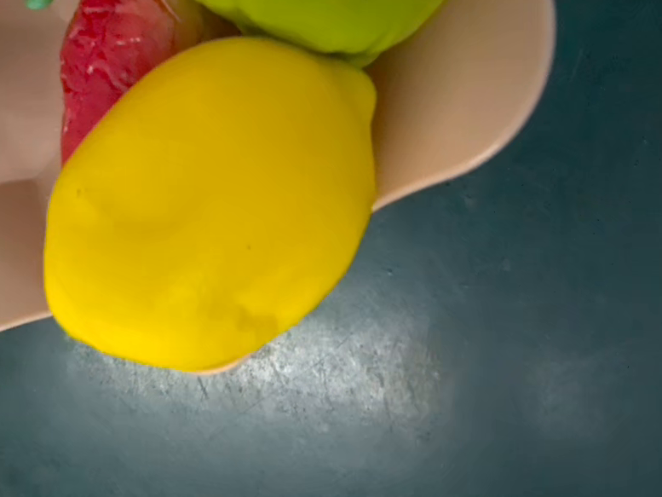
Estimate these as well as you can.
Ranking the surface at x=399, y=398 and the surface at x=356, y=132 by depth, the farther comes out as the surface at x=399, y=398.
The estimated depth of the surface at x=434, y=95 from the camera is 135 millimeters.
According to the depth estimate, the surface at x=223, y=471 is 255 millimeters from the camera.
